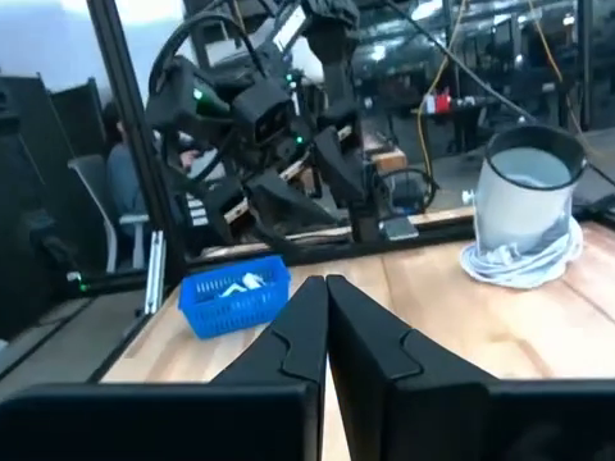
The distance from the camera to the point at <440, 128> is 466.2 centimetres.
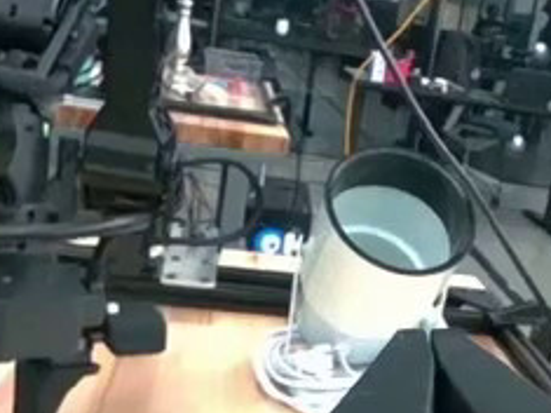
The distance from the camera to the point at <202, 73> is 228.2 centimetres.
